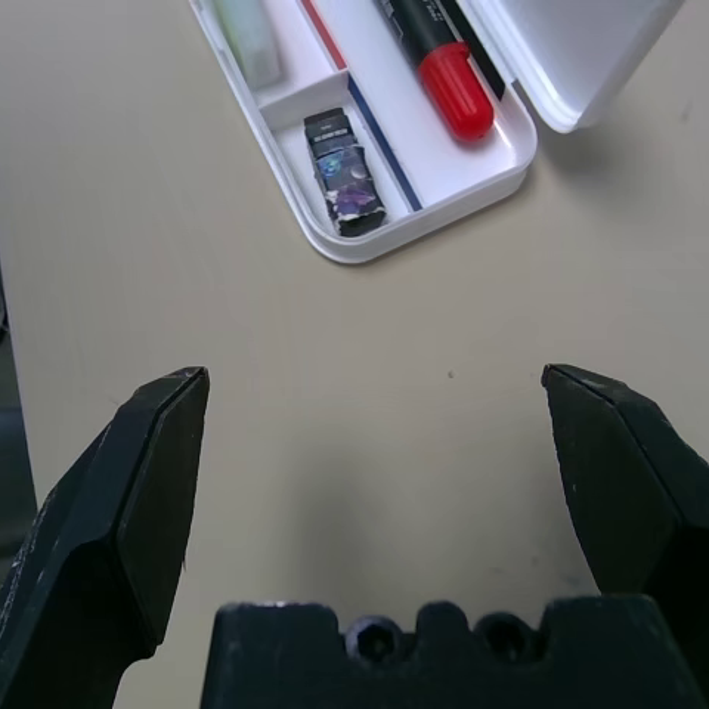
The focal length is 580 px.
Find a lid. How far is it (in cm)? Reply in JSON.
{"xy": [572, 52], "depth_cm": 18.0}
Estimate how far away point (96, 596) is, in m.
0.077
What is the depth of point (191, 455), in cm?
11.0
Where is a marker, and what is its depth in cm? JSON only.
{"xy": [432, 45], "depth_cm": 20.6}
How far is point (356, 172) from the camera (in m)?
0.205
